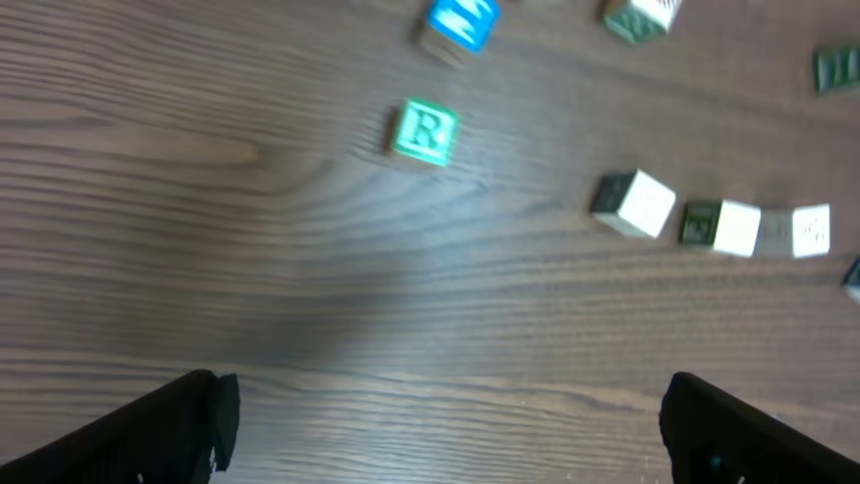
Once the picture is rotated 180 degrees, which would have the smaller top-origin y pixel value, the wooden cube at <634, 202> or the green-edged cube at <427, 121>?
The wooden cube.
To pan the camera from the blue-lettered cube at <461, 19> toward the wooden cube at <634, 202>, which way should it turn, right or left?
Right.
If a cloth were dragged sideways across the view toward the right, which would be the final one it met, the green-edged cube at <427, 121> or the wooden cube at <634, 202>?
The wooden cube.
